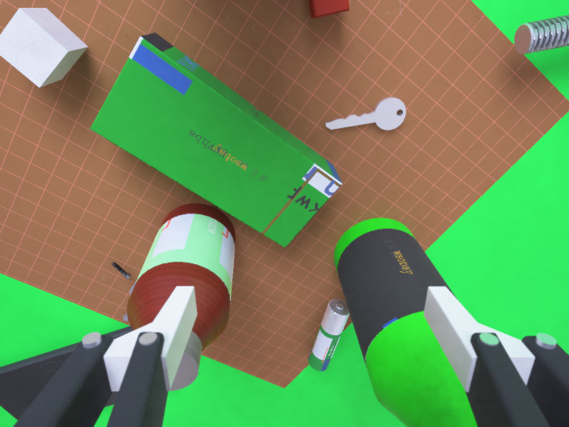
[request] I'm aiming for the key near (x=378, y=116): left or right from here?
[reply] right
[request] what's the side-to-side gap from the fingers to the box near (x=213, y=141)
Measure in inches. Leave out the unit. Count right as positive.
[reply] -1.9
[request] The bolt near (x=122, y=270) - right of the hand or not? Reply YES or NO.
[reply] NO
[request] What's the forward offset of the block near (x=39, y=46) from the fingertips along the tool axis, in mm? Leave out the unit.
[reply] 89
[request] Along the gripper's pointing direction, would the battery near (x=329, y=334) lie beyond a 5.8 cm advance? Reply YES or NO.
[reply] YES
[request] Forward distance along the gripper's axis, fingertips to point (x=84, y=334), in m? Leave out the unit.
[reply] 0.136
